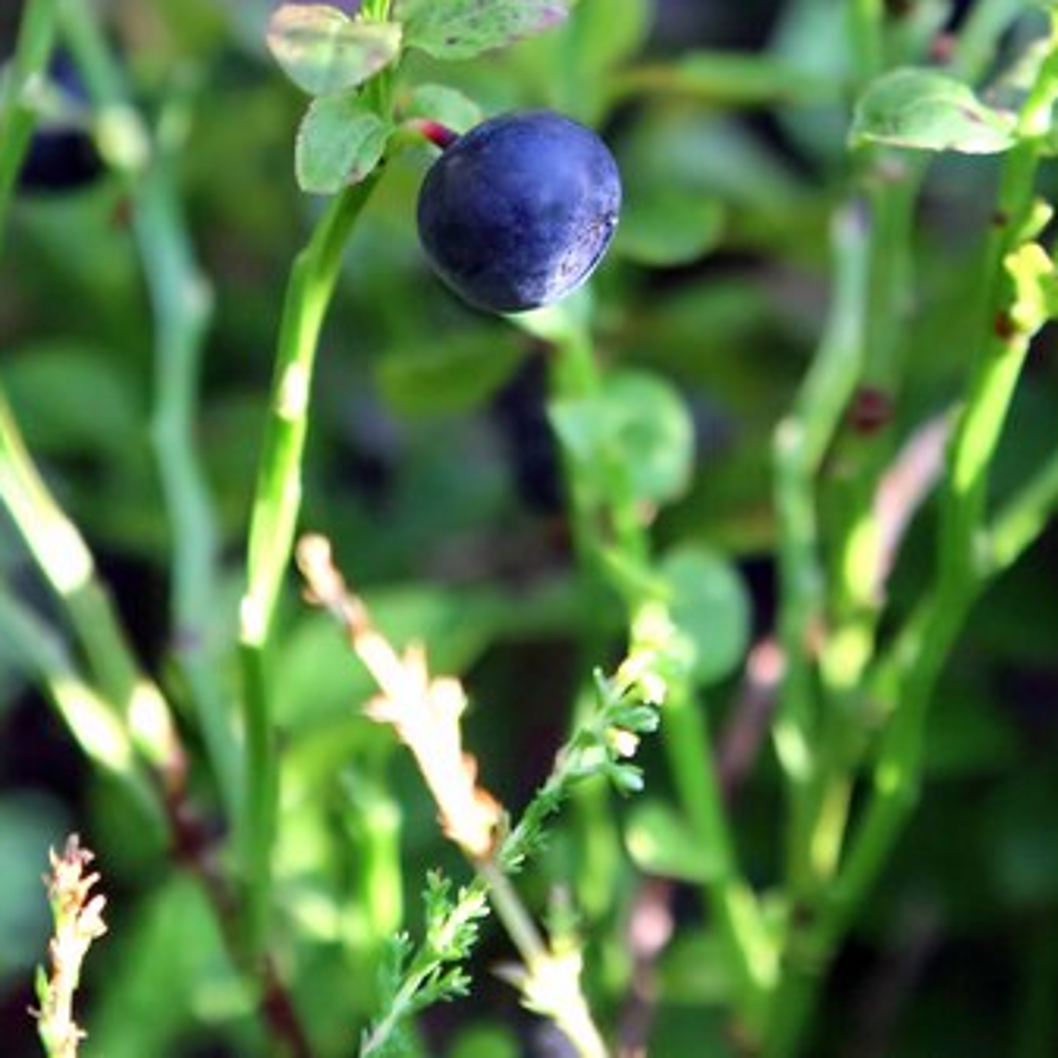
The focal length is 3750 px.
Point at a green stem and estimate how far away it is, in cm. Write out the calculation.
Pixel: (277, 535)
Opposite edges: (252, 943), (346, 189)
Size in pixels = sqrt((346 - 252)^2 + (943 - 189)^2) = 760 px
Real size ≈ 2.7 cm
Depth = focal length * real size / size in pixels = 3750 * 2.7 / 760 = 13.3 cm
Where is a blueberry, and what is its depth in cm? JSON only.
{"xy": [519, 208], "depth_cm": 13.1}
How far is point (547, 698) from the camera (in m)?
0.219
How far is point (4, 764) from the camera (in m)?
0.211
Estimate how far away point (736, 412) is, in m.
0.218
